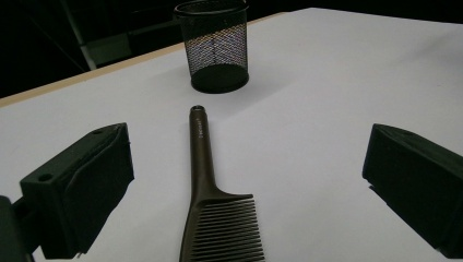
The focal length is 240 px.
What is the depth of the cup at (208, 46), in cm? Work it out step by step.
Real size ≈ 7.6 cm
Edge pixels: (184, 47), (245, 46)
Size in pixels = √((245 - 184)² + (47 - 46)²) = 61 px
Distance from the camera = focal length · real size / size in pixels = 240 · 7.6 / 61 = 29.9 cm
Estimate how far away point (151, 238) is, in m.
0.160
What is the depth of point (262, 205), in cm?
17.4
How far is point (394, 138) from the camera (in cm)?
7.6
